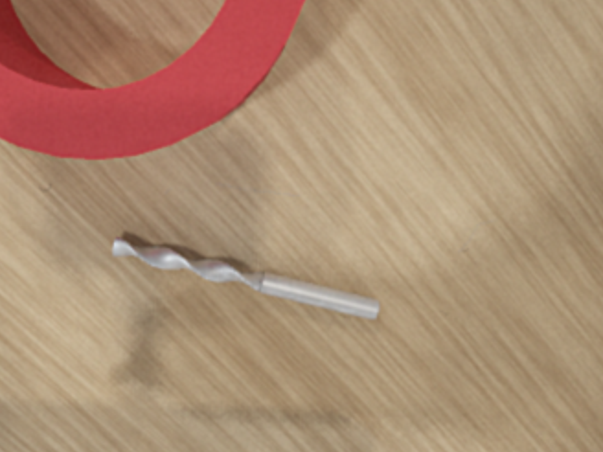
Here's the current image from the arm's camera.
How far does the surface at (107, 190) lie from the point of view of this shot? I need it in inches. The camera is 7.0 in from the surface at (107, 190).
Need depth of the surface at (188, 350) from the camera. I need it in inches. Estimated at 7.6 in.
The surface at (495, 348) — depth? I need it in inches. The surface at (495, 348) sits about 7.9 in away.
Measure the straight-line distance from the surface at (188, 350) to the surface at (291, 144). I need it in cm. 8.3 cm
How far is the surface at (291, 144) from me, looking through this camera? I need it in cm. It's about 17.9 cm away.
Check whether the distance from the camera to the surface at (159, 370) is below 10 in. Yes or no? Yes.
